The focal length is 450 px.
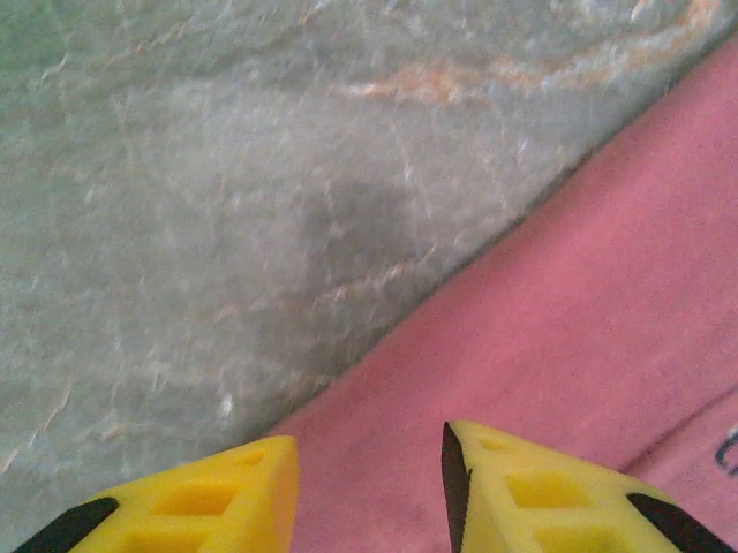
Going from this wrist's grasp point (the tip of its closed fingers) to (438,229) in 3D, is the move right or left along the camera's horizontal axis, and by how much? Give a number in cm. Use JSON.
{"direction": "right", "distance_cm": 1.9}

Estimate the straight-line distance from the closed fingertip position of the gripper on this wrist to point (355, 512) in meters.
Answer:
0.026

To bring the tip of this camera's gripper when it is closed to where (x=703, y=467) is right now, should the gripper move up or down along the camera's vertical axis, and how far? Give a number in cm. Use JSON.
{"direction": "down", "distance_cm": 2.1}

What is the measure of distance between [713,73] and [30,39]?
178 millimetres

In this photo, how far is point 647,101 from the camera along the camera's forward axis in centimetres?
12.1

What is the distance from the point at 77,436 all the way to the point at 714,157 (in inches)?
7.61

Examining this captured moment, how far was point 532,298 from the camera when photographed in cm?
12.6

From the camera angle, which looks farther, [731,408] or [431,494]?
[731,408]

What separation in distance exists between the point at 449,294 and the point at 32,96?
0.397ft

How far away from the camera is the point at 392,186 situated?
0.121 m

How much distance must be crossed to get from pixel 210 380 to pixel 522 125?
0.362 ft

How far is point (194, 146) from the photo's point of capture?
11.9 cm

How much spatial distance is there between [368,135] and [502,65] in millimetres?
40

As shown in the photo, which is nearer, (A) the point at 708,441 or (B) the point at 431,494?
(B) the point at 431,494

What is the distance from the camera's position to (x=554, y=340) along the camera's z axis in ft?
0.418

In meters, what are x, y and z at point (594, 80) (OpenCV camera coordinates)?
(0.061, -0.053, 0.120)

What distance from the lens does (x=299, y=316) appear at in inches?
4.92

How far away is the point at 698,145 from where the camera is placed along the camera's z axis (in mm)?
122

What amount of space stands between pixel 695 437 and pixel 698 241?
0.188 ft

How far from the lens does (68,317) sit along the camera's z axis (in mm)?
123

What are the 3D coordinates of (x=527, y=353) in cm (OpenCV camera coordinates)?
(4.6, 2.1, 12.8)

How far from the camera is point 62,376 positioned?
0.410 ft

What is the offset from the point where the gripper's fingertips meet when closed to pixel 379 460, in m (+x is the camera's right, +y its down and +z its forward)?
(0.003, 0.008, 0.013)

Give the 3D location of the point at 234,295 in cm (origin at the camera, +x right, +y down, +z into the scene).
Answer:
(-3.5, 0.5, 12.4)
